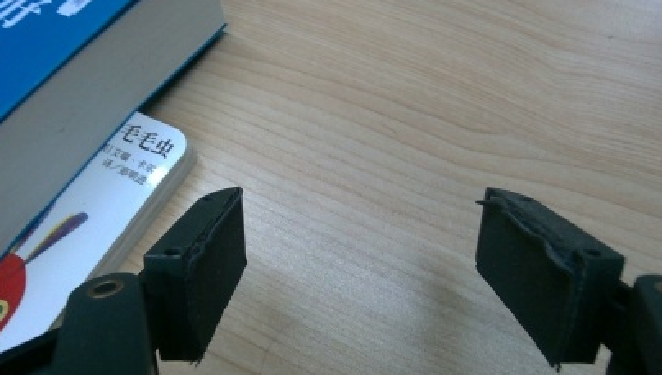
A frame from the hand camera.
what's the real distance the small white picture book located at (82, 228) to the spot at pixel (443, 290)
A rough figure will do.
about 12 cm
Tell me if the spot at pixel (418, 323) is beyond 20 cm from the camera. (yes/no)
no
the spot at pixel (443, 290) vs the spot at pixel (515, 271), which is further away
the spot at pixel (443, 290)
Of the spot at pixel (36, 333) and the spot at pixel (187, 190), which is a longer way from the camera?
the spot at pixel (187, 190)
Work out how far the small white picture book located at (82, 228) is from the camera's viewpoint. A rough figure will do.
about 12 cm
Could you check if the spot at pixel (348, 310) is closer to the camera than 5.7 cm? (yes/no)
no
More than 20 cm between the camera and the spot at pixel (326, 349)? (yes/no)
no
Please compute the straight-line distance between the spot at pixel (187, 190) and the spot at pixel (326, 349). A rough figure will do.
about 8 cm
